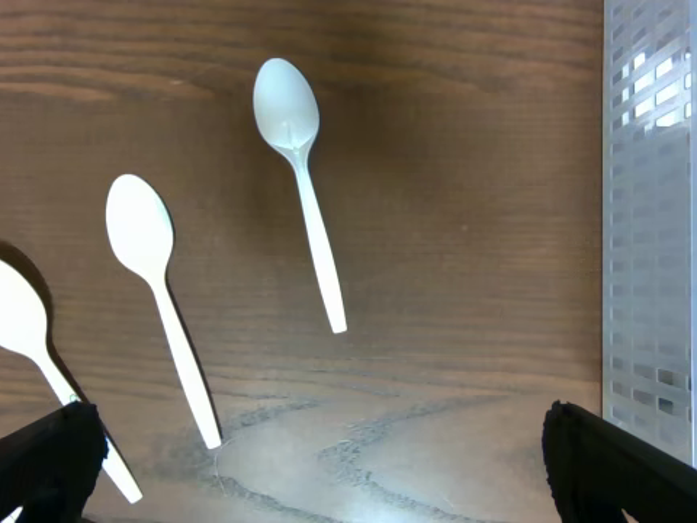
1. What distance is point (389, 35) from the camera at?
approximately 28.8 cm
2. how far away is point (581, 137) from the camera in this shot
approximately 29.1 cm
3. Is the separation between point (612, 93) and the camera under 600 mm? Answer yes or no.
yes
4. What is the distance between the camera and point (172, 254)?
approximately 27.3 cm
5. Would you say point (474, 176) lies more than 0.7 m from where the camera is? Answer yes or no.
no
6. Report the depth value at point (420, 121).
approximately 28.6 cm
